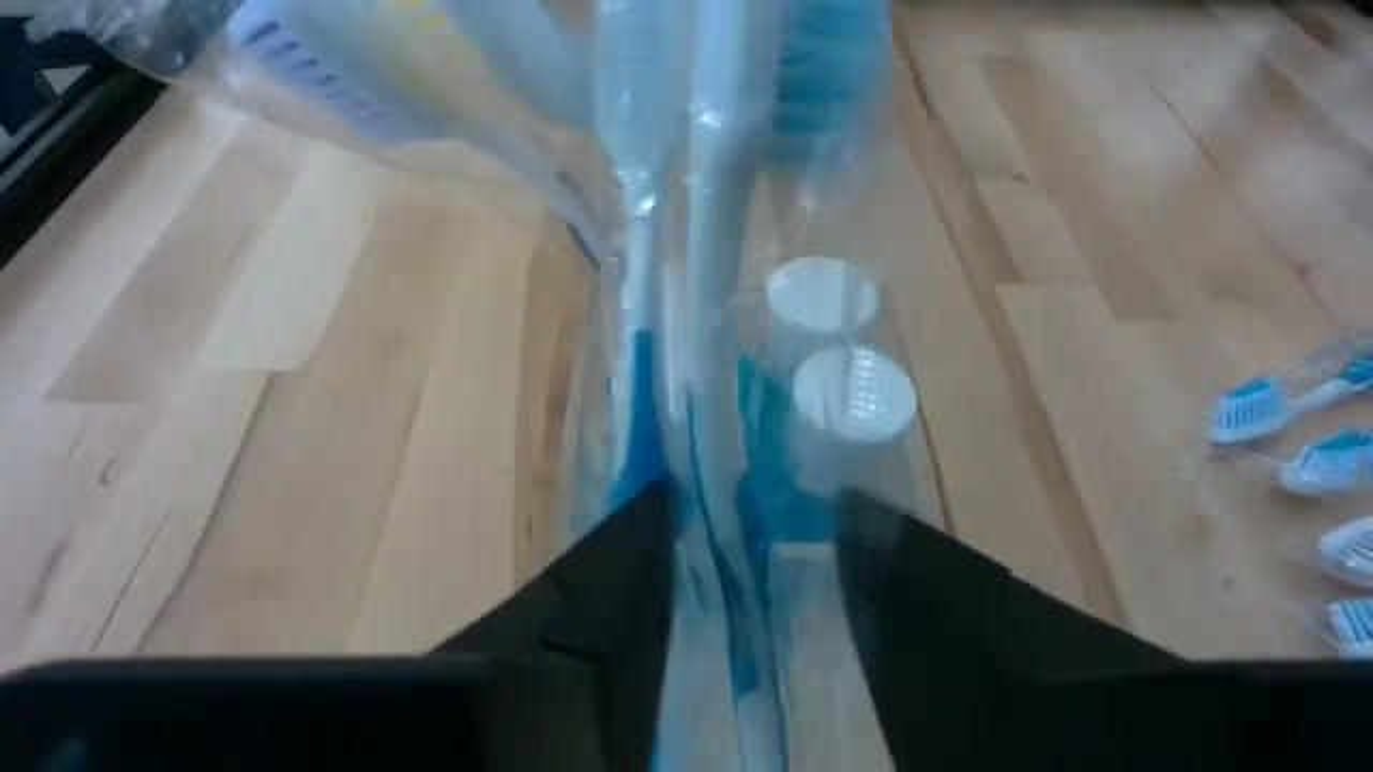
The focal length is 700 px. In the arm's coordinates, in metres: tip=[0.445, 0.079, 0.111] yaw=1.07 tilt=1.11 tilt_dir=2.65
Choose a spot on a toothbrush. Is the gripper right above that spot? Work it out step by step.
Toothbrush: at (1256, 410)
Spot straight below the gripper: (736, 728)
Offset right in the picture ~ 0.187 m
Offset up in the picture ~ 0.101 m
Picture right, in the arm's axes = (cos(yaw), sin(yaw)) = (cos(1.07), sin(1.07)) = (0.480, 0.877)
Picture up, in the arm's axes = (-sin(yaw), cos(yaw)) = (-0.877, 0.480)
Move = offset right * picture right + offset up * picture up = 0.187 * (0.480, 0.877) + 0.101 * (-0.877, 0.480) = (0.001, 0.212) m
Goal = tip + move = (0.445, 0.079) + (0.001, 0.212) = (0.446, 0.291) m
Distance to move = sqrt(0.001**2 + 0.212**2) = 0.212 m
Lined up (within 0.02 m)? 0.212 >= 0.02, so no
